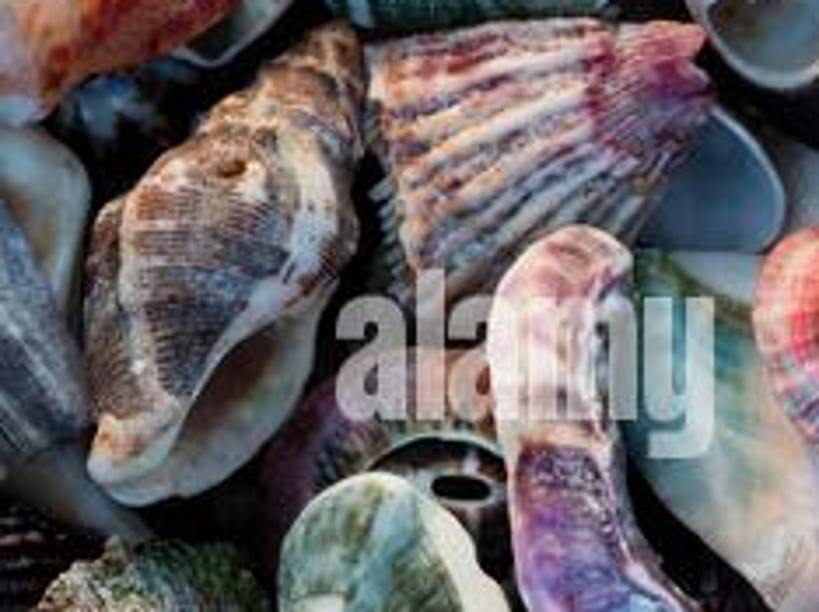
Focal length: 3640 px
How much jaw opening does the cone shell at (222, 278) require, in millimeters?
Best guess: 19 millimeters.

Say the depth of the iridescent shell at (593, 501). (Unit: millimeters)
I'd estimate 271 millimeters.

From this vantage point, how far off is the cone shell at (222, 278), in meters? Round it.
I'd estimate 0.28 meters.

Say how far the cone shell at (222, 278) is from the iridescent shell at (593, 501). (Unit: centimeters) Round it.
3 centimeters

